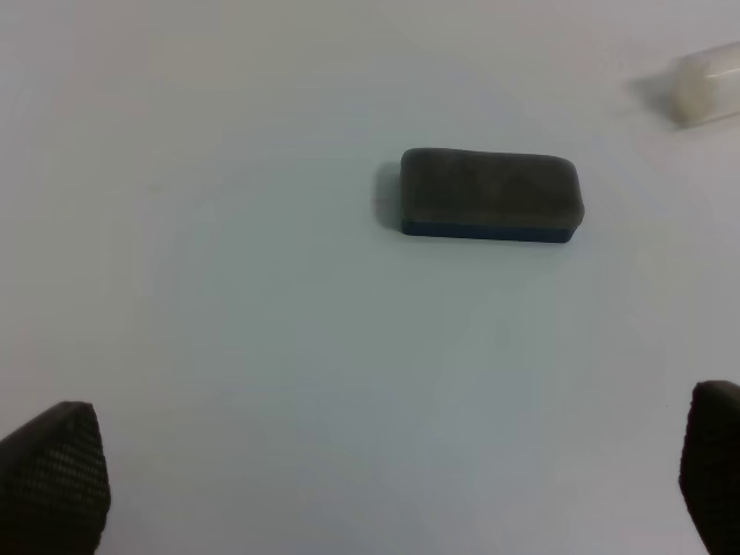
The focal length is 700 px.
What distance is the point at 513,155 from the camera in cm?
45.6

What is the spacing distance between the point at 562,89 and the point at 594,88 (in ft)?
0.082

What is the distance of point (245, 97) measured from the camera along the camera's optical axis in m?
0.499

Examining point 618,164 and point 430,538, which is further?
point 618,164

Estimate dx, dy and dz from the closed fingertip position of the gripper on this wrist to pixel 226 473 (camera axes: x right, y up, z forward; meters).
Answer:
(-0.078, -0.070, 0.236)

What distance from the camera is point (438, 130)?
495mm

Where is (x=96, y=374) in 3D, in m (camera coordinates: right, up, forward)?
(-0.148, -0.051, 0.379)

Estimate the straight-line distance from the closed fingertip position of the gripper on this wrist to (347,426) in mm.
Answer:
259

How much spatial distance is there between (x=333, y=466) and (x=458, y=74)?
31.0 cm

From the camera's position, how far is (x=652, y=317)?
423 millimetres

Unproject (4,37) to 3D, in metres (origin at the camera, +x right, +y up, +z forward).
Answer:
(-0.267, 0.175, 0.514)

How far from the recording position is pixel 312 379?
386 mm

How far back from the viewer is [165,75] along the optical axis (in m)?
0.504

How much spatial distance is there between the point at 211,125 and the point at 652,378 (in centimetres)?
32.3

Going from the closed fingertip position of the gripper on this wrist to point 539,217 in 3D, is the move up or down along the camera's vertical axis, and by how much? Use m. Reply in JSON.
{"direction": "up", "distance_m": 0.065}

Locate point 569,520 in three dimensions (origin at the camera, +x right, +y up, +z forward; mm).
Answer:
(98, -121, 354)

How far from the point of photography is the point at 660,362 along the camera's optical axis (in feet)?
1.335

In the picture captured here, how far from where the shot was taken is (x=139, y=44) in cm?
52.0

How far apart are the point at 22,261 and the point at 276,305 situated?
150mm

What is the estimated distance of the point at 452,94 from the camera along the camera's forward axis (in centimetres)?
51.5

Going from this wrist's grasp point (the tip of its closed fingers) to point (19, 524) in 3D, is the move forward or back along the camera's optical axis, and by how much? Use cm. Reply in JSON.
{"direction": "back", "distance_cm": 2.5}

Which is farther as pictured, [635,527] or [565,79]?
[565,79]

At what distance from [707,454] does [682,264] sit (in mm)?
364

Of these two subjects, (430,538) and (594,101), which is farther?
(594,101)

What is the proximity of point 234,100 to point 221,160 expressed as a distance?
0.057 meters
